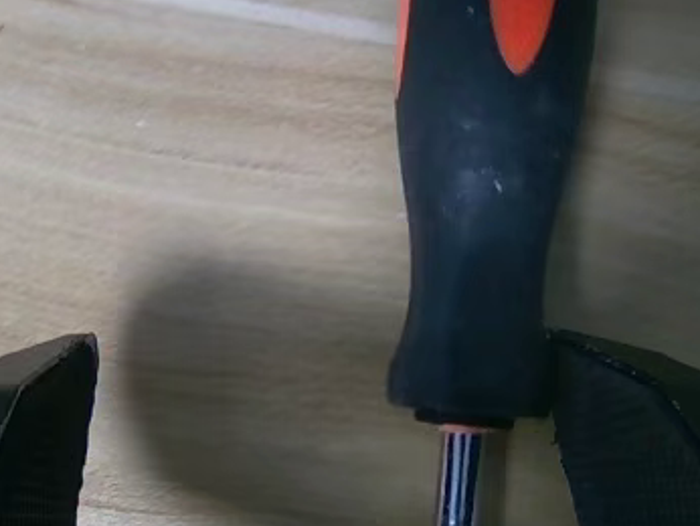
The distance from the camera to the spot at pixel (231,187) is 12.3 cm.
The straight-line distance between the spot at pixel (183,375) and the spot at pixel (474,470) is 4.3 cm.
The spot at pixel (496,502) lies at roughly 10.7 cm from the camera.
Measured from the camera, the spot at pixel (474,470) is 10.2 cm away.
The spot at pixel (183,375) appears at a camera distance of 11.5 cm.
